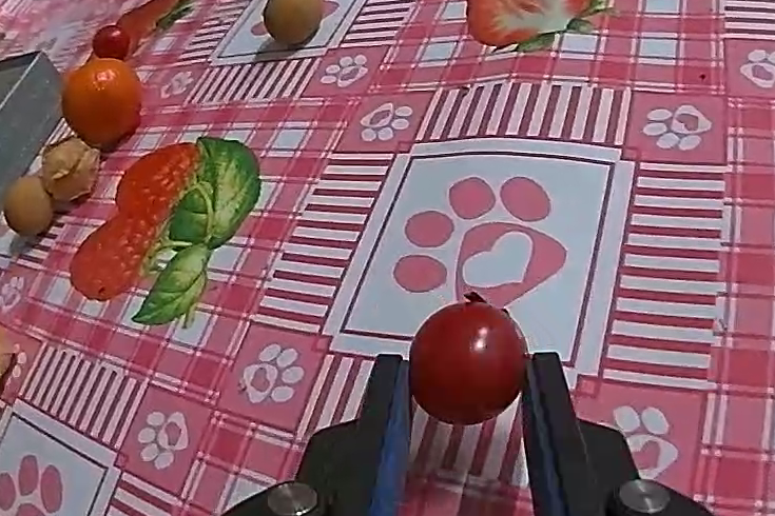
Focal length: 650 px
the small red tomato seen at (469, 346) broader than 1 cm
Yep.
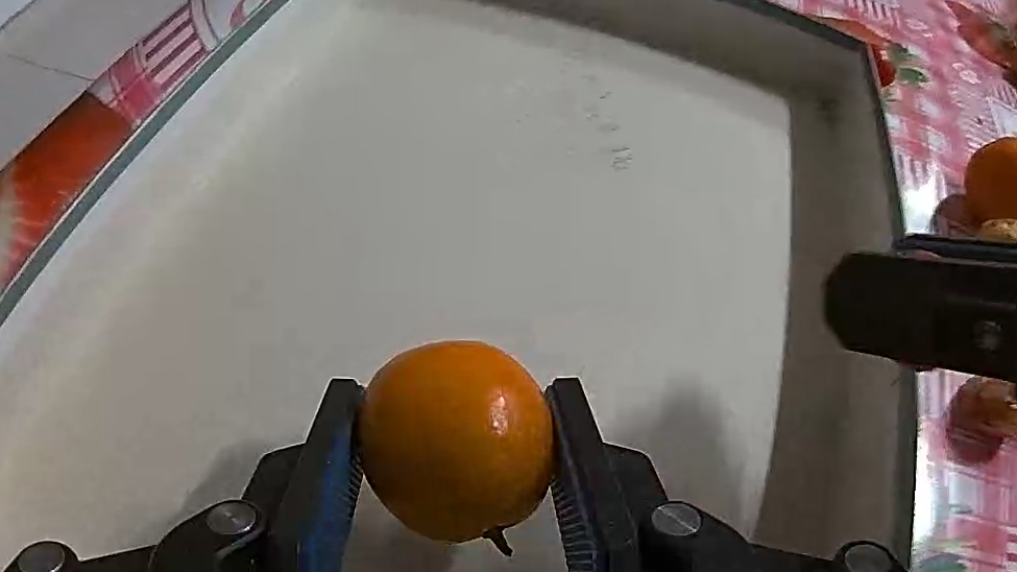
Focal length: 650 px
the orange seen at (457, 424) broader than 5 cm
Nope.
